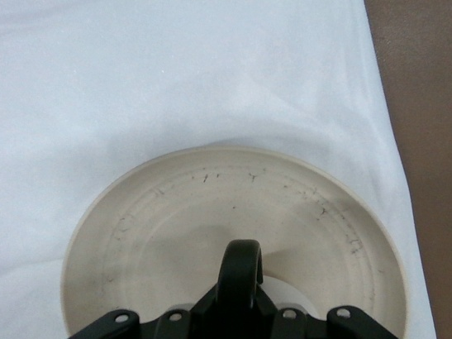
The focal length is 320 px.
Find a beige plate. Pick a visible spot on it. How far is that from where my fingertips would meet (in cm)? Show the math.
Where the fingertips would meet: at (238, 289), depth ≈ 16.4 cm
Beige plate: at (148, 244), depth ≈ 22.5 cm
Ahead = object depth - fingertip depth = 22.5 - 16.4 = 6.1 cm
Right of the fingertips ≈ -6.8 cm
Down from the fingertips ≈ -1.0 cm
Distance = sqrt(ahead^2 + right^2 + down^2) = sqrt(6.1^2 + (-6.8)^2 + (-1.0)^2) = 9.2 cm
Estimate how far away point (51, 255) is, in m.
0.238
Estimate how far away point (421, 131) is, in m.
0.210
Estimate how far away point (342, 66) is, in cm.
19.8
